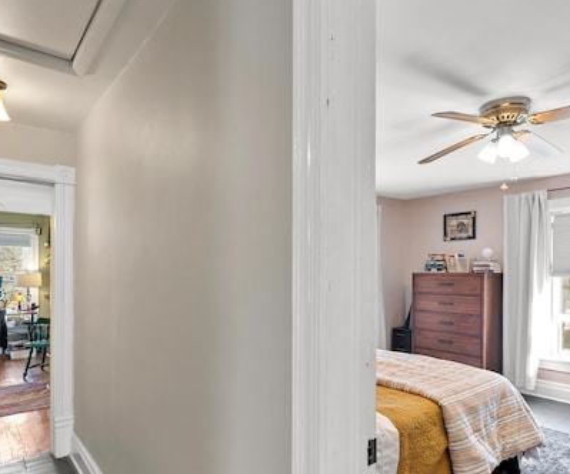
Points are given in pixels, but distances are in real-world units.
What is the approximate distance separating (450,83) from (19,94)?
94.7 inches

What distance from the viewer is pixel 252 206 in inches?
43.6

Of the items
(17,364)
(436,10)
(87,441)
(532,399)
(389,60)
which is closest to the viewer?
(436,10)

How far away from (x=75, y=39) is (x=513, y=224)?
4.40m

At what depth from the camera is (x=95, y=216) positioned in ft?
8.39

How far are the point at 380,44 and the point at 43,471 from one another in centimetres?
319

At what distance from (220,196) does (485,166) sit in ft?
11.4

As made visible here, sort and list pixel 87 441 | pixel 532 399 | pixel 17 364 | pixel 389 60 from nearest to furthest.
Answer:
pixel 389 60
pixel 87 441
pixel 532 399
pixel 17 364

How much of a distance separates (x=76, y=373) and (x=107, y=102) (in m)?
1.81

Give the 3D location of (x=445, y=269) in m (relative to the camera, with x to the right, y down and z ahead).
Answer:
(1.97, 0.41, 4.94)

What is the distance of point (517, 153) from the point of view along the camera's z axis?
2.62 metres

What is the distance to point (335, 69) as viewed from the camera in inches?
35.3

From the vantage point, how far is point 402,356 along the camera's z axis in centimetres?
328

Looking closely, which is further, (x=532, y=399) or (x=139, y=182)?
(x=532, y=399)

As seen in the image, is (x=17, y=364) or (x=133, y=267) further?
(x=17, y=364)

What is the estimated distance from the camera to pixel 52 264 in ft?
9.75

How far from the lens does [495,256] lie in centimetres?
475

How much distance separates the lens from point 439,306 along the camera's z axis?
464cm

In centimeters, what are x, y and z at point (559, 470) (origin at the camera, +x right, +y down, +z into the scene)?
(187, 159, 254)

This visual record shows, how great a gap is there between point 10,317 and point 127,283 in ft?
20.8

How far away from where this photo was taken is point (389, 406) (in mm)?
2048

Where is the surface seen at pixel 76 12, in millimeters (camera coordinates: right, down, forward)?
(-812, -868, 1780)

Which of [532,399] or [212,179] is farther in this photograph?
[532,399]
